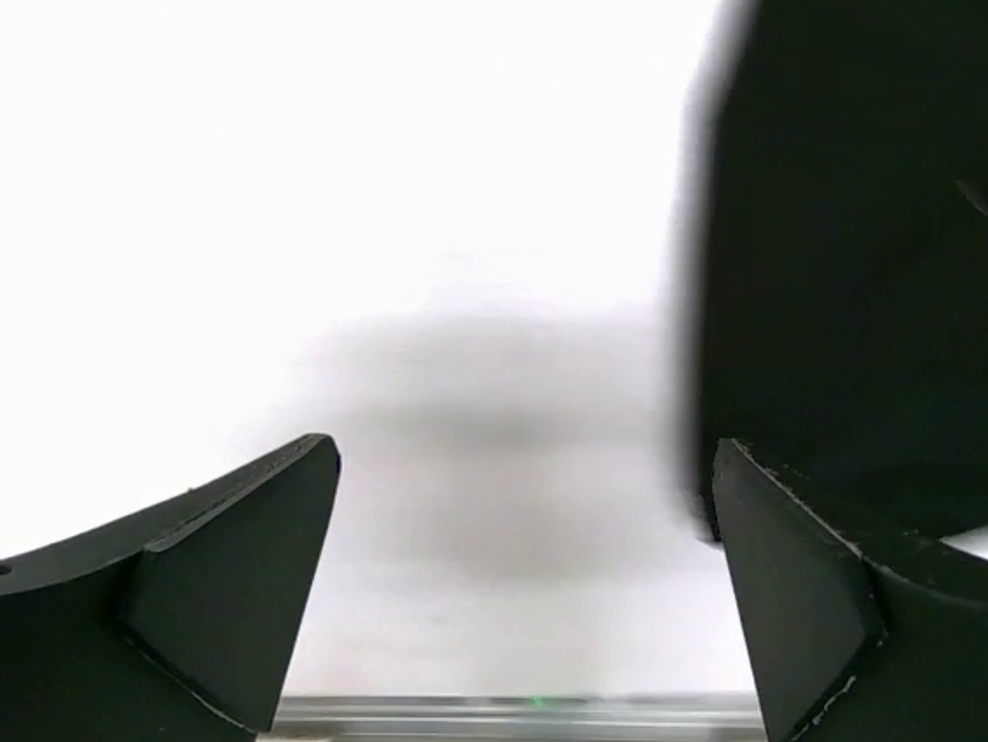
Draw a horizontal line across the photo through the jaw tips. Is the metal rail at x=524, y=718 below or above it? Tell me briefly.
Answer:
The metal rail at x=524, y=718 appears below the jaw tips in the photo.
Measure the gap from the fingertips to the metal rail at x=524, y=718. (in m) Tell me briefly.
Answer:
Around 0.256m, I'd say.
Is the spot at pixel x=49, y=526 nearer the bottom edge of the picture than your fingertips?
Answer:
Yes.
